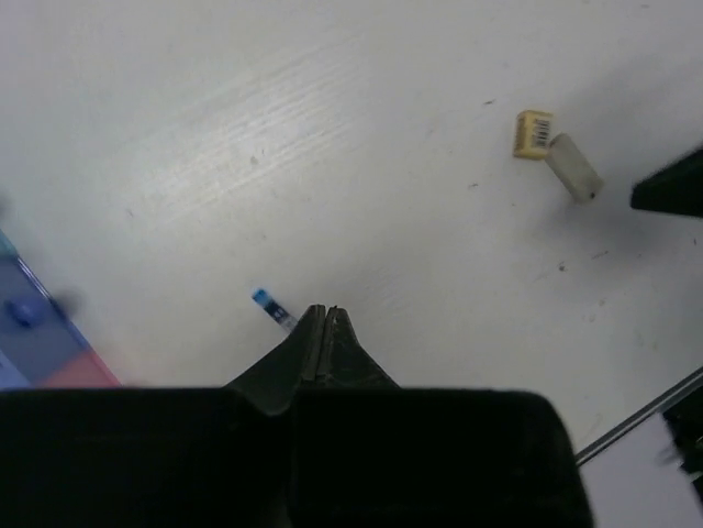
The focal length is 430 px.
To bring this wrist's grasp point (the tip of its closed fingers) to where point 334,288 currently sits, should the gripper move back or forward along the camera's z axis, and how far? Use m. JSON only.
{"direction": "forward", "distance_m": 0.166}

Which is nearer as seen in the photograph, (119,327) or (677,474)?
(119,327)

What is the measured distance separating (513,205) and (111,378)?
1.043 ft

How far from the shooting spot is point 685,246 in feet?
1.195

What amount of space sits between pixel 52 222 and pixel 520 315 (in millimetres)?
344

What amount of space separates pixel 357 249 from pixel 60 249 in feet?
0.654

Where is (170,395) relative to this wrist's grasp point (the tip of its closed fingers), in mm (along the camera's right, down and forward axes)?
(-8, -7, -115)

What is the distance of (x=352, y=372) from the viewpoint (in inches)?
3.45

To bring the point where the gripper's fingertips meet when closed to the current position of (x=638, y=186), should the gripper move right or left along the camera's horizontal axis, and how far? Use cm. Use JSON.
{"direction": "right", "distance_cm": 15.6}

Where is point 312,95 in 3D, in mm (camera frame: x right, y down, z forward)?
(-21, -120, 299)

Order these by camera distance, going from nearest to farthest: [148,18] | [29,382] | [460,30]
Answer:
[29,382] < [148,18] < [460,30]

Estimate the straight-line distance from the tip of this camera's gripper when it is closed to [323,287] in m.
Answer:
0.165

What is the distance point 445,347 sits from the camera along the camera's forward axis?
1.099ft

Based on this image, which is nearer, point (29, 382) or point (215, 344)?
point (29, 382)

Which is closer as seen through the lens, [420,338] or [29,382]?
[29,382]

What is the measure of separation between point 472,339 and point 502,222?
94 millimetres

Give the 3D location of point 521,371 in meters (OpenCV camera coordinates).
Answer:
(0.145, 0.084, 0.349)

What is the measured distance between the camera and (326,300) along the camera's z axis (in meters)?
0.315

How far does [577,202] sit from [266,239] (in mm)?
246

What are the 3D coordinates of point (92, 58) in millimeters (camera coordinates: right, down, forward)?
(-160, -134, 273)

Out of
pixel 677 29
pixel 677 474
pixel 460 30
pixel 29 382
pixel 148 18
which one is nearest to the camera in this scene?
pixel 29 382

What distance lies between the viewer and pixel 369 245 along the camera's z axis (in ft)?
1.039

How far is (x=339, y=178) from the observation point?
30.8 cm

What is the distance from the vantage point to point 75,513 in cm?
2.9

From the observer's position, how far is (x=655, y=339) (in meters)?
0.369

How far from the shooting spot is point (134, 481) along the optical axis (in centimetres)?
3.0

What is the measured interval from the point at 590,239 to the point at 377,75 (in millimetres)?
214
